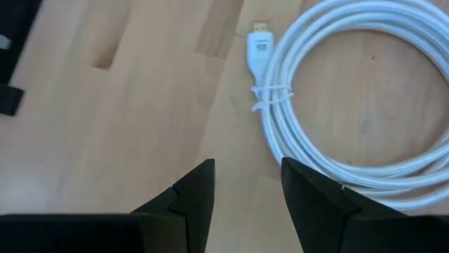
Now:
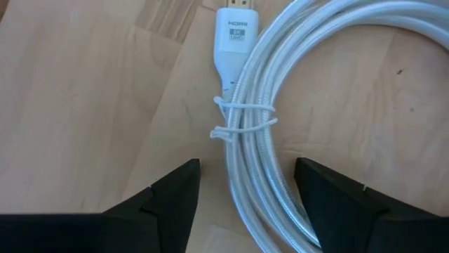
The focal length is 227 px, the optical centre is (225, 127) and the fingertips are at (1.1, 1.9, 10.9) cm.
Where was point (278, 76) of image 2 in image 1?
[291, 68]
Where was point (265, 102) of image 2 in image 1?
[284, 83]
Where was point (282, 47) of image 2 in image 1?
[291, 49]
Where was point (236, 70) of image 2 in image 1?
[263, 69]
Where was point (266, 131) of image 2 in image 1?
[288, 101]
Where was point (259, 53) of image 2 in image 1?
[278, 52]
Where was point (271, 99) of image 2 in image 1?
[288, 81]
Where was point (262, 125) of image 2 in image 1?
[284, 97]
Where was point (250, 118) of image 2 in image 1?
[276, 94]
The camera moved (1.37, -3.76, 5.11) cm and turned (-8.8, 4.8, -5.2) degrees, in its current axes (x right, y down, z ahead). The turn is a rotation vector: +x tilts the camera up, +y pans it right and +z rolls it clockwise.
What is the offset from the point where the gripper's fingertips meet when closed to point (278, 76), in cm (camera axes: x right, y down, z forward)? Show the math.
Match in image 1: (291, 68)
Lens distortion: small
With the camera's turn undone = (291, 68) rotated by (8.8, -4.8, 5.2) degrees = (280, 36)
Shift in y = 36 - 76 = -40 px
Pixels from centre = 36 - 127 = -91 px
Depth = (focal length * move down - pixels from centre * move ahead) / shift = (227 * (-3.76) - (-91) * 5.11) / (-40) = (-853.52 - (-465.01)) / (-40) = -388.51 / (-40) = 9.7 cm
Right of the camera = (x - centre x) * depth / focal length = (278 - 225) * 9.7 / 227 = 2.3 cm
Down from the camera = (y - centre y) * depth / focal length = (76 - 127) * 9.7 / 227 = -2.2 cm
Offset = (right, down, depth) - fingertips = (2.3, -2.2, 9.7) - (1.1, 1.9, 10.9) = (1.2, -4.1, -1.2) cm
If I closed now, would that point be between the fingertips? no
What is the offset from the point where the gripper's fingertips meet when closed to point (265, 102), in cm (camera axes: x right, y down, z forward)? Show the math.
Match in image 1: (284, 83)
Lens distortion: small
With the camera's turn undone = (284, 83) rotated by (8.8, -4.8, 5.2) degrees = (271, 52)
Shift in y = 52 - 102 = -50 px
Pixels from centre = 52 - 127 = -75 px
Depth = (focal length * move down - pixels from centre * move ahead) / shift = (227 * (-3.76) - (-75) * 5.11) / (-50) = (-853.52 - (-383.25)) / (-50) = -470.27 / (-50) = 9.4 cm
Right of the camera = (x - centre x) * depth / focal length = (265 - 225) * 9.4 / 227 = 1.7 cm
Down from the camera = (y - centre y) * depth / focal length = (102 - 127) * 9.4 / 227 = -1.0 cm
Offset = (right, down, depth) - fingertips = (1.7, -1.0, 9.4) - (1.1, 1.9, 10.9) = (0.6, -2.9, -1.5) cm
If I closed now, would that point be between the fingertips? no
